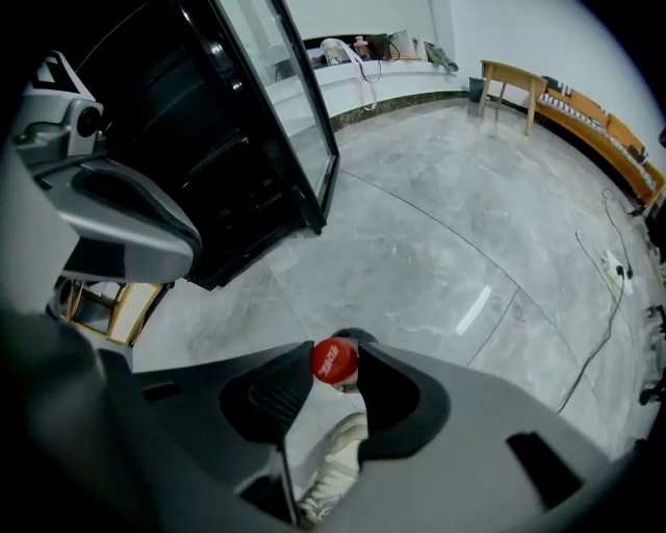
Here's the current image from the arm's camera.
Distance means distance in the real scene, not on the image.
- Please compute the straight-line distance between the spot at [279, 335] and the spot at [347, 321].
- 15.8 cm
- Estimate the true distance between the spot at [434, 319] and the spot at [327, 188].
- 44.0 cm
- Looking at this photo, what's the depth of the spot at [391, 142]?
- 61.5 cm
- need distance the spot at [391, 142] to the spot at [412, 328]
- 79.2 cm
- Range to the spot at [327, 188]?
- 45.2 cm
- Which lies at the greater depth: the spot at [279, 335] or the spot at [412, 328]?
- The spot at [279, 335]
